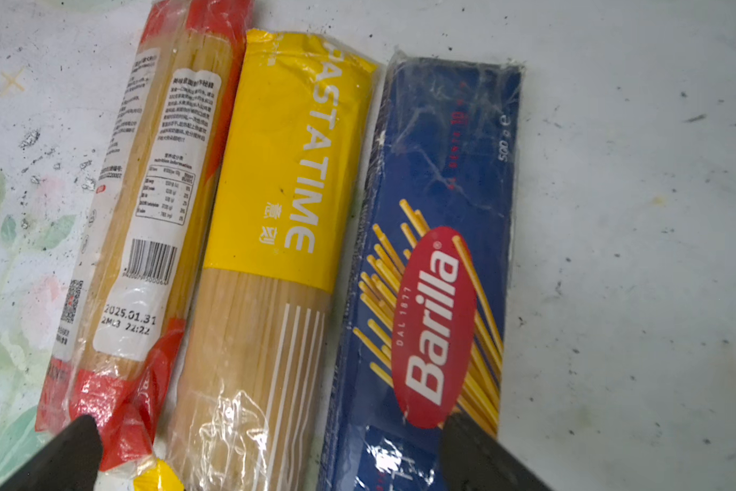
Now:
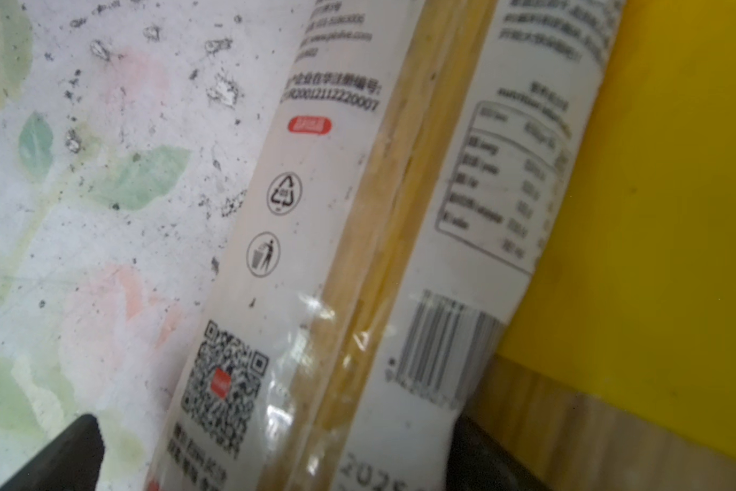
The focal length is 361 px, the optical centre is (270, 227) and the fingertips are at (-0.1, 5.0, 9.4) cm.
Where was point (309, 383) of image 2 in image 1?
[95, 285]
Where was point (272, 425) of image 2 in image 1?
[82, 305]
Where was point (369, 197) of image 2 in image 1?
[117, 210]
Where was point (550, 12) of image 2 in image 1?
[171, 126]
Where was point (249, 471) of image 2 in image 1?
[75, 325]
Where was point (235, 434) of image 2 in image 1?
[72, 314]
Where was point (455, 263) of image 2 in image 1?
[142, 225]
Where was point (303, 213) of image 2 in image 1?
[96, 223]
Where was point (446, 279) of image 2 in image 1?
[140, 232]
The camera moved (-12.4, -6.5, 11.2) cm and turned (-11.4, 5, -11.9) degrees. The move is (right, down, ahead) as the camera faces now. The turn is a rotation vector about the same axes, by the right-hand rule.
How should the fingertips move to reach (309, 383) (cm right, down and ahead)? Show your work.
Match in image 1: (95, 285)
Lens distortion: small
With the camera's turn undone = (95, 285) rotated by (11.4, -5, 11.9) degrees = (54, 172)
Disparity in x = 54 - 309 = -255 px
Pixels from centre = 54 - 270 = -216 px
Depth = (focal length · move right - pixels from centre · move ahead) / disparity = (361 · (-12.4) - (-216) · 11.2) / (-255) = (-4476.4 - (-2419.2)) / (-255) = -2057.2 / (-255) = 8.1 cm
Right of the camera ≈ 0.9 cm
Down from the camera ≈ 3.2 cm
From the fingertips = (right, down, depth) - fingertips = (0.9, 3.2, 8.1) - (-0.1, 5.0, 9.4) = (1.0, -1.8, -1.3) cm
Between the fingers? no
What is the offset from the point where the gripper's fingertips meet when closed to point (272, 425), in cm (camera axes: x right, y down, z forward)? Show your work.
Match in image 1: (82, 305)
Lens distortion: small
With the camera's turn undone = (82, 305) rotated by (11.4, -5, 11.9) degrees = (38, 190)
Disparity in y = 190 - 425 = -235 px
Pixels from centre = 190 - 227 = -37 px
Depth = (focal length · move down - pixels from centre · move ahead) / disparity = (361 · (-6.5) - (-37) · 11.2) / (-235) = (-2346.5 - (-414.4)) / (-235) = -1932.1 / (-235) = 8.2 cm
Right of the camera ≈ 0.0 cm
Down from the camera ≈ 4.2 cm
From the fingertips = (right, down, depth) - fingertips = (0.0, 4.2, 8.2) - (-0.1, 5.0, 9.4) = (0.1, -0.8, -1.2) cm
Between the fingers? maybe
